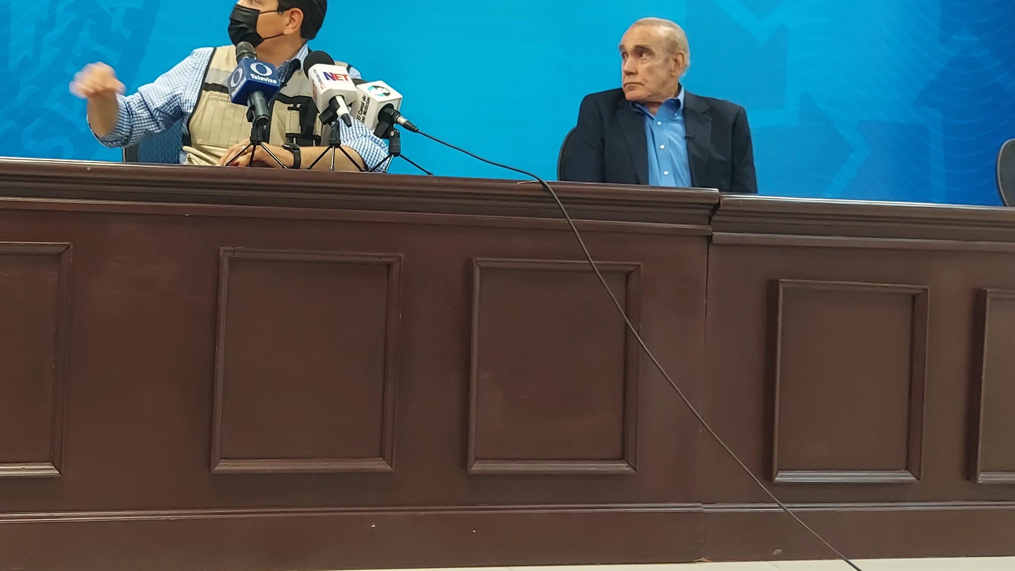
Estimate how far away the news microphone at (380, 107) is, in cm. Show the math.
Edges: (377, 80), (377, 134)
Real size across the view ≈ 11.5 cm
Apparent size = 134 - 80 = 54 px
Focal length ≈ 1390 px
Distance = focal length * real size / apparent size = 1390 * 11.5 / 54 = 296.0 cm
